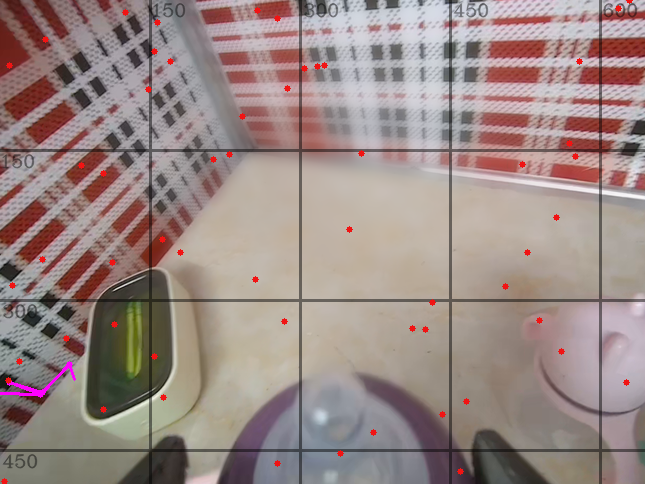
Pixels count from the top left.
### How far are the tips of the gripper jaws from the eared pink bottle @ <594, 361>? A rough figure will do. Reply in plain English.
It measures 215 mm.

